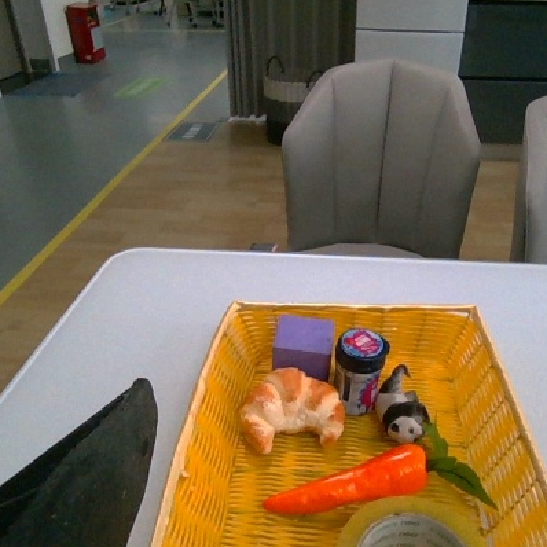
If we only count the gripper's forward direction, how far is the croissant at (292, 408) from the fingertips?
~30.1 centimetres
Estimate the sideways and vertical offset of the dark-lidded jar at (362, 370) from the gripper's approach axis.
2.9 centimetres to the right, 24.6 centimetres down
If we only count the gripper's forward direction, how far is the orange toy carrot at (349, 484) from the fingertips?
~22.7 centimetres
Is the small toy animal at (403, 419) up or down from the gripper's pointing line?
down
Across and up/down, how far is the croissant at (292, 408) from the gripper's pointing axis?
3.5 centimetres to the left, 27.7 centimetres down
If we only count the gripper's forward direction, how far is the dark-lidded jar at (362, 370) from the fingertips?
~31.8 centimetres
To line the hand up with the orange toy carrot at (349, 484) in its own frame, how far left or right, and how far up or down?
1.5 centimetres to the right, 29.0 centimetres down
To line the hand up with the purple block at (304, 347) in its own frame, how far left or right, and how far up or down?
2.5 centimetres to the left, 24.7 centimetres down
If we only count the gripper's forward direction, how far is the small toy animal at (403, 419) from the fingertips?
~29.4 centimetres
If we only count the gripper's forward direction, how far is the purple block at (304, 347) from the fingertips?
~35.5 centimetres
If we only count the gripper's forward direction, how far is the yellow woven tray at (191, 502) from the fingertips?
~19.5 centimetres
